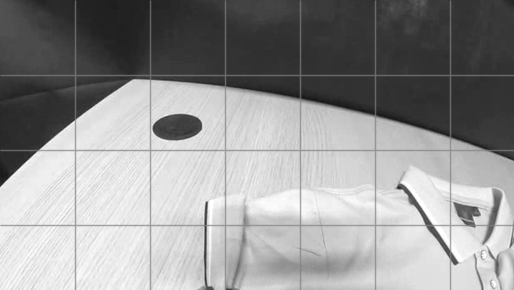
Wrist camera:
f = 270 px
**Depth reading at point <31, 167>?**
About 16.6 centimeters.

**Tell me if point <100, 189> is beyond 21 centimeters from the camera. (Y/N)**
N.

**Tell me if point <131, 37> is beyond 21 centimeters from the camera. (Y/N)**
Y.

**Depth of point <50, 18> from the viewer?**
About 25.4 centimeters.

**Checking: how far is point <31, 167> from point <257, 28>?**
About 27.9 centimeters.

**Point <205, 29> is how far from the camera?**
About 28.6 centimeters.

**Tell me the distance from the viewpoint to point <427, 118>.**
About 32.2 centimeters.

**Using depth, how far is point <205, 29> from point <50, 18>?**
About 23.1 centimeters.

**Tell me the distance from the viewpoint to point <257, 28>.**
About 28.1 centimeters.

